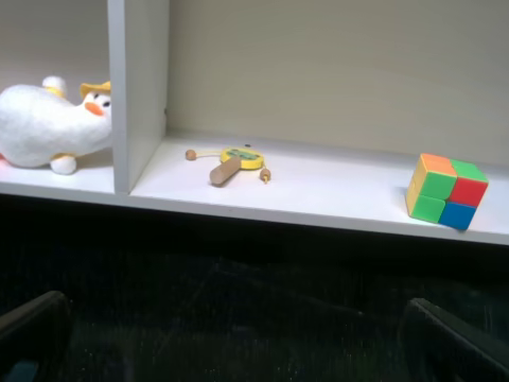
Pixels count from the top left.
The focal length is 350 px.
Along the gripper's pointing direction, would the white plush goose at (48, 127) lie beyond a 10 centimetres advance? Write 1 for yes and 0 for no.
1
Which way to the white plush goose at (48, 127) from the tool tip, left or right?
left
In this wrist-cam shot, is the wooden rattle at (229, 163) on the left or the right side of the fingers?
left
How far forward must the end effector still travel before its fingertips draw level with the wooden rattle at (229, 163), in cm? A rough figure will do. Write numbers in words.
twenty-seven centimetres
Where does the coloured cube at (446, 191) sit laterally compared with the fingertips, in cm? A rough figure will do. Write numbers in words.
right: nineteen centimetres
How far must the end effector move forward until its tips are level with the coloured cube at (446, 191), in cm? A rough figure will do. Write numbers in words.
twenty-one centimetres
